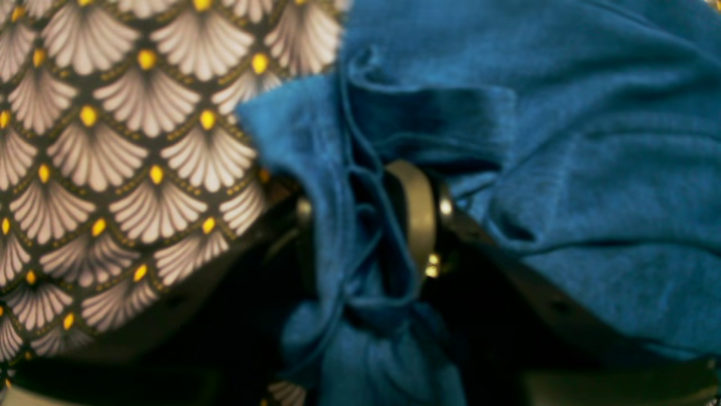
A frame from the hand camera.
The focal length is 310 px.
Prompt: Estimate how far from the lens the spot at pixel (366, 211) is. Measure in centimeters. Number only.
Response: 9.7

